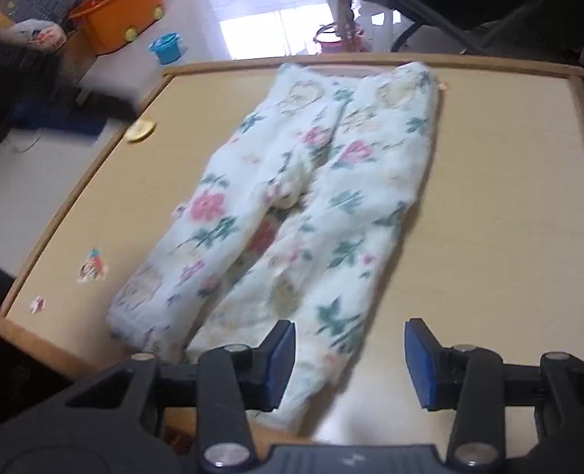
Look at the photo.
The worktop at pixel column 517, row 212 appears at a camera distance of 26.5cm.
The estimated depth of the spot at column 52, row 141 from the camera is 156.8cm.
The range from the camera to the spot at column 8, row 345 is 31.2cm.
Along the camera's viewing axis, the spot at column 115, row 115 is 19.2cm out.
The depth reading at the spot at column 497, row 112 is 32.9cm.
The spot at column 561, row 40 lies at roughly 102.6cm from the camera.
